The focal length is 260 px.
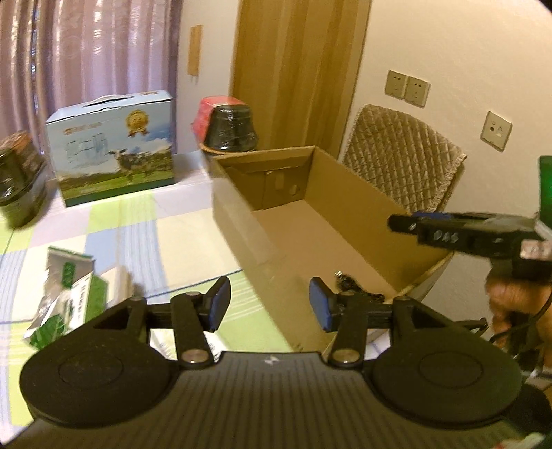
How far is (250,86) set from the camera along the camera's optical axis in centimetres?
66.7

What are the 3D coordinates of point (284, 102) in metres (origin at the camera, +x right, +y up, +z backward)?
(0.044, 0.368, -0.755)

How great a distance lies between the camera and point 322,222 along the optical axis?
0.508m

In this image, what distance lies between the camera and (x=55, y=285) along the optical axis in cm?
24.7

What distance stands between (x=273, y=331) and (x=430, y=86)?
31.13 inches

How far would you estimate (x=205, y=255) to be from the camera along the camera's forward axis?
0.403 meters

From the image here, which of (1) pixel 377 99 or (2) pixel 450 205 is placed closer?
(2) pixel 450 205

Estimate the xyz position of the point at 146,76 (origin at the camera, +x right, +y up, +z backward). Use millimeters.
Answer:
(-642, 740, -1071)

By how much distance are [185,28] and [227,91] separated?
0.664m

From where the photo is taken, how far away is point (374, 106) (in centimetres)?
77.4

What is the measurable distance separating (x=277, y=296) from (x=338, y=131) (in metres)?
0.835

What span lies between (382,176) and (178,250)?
2.204ft

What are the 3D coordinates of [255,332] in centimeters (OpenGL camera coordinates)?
(-2.0, -14.4, -30.6)

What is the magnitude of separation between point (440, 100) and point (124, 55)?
138.2 cm

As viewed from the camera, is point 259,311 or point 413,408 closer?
point 413,408

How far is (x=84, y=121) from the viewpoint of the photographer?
36.3 centimetres

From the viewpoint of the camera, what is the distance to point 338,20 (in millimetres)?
645

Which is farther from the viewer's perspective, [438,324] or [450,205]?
[450,205]

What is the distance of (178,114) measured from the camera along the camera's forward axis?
123.5 cm

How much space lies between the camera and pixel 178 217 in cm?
46.8

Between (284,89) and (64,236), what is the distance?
0.706 metres

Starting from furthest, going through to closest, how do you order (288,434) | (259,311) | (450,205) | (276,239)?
(450,205), (276,239), (259,311), (288,434)

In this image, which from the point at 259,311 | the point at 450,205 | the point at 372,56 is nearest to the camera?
the point at 259,311
